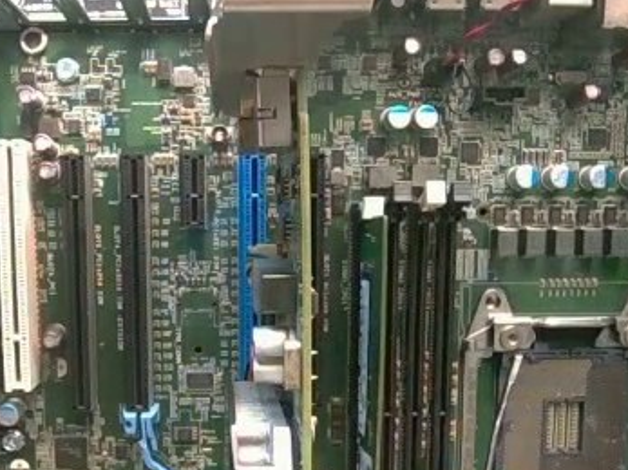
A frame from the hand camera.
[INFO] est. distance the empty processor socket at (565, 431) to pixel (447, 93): 13cm.
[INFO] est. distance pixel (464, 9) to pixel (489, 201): 7cm.
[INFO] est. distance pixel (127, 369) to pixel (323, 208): 9cm.
